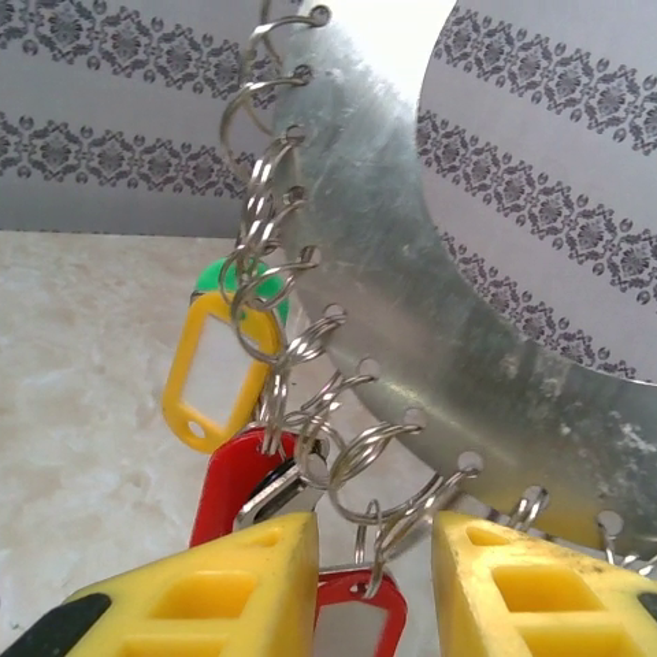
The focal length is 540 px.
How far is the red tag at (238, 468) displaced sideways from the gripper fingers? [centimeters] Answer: Left: 3.0 centimeters
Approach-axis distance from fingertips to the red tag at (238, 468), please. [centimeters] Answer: 2.3 centimeters
